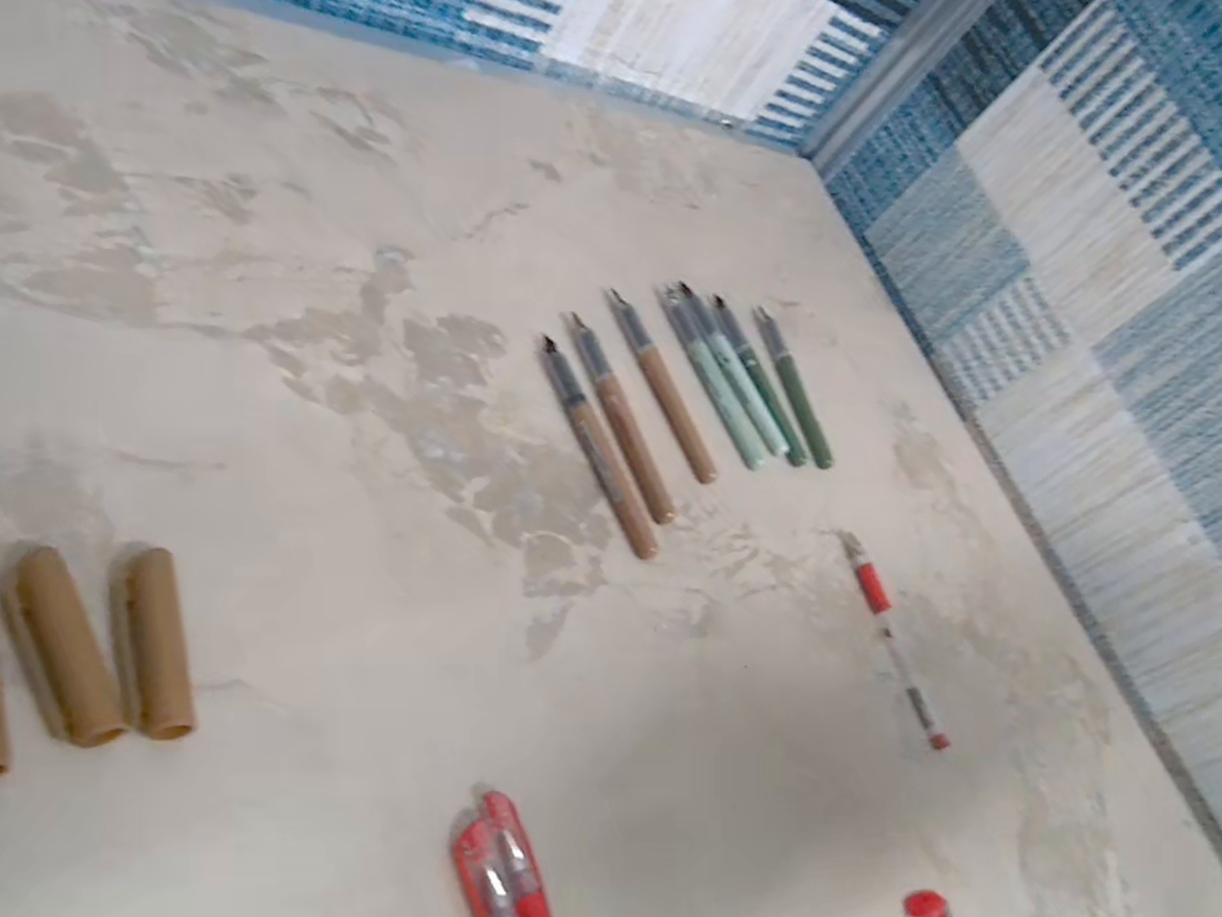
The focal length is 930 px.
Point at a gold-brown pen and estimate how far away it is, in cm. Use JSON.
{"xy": [568, 387], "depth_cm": 48.1}
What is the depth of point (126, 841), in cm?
26.8
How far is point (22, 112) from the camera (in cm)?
35.7
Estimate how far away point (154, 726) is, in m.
0.279
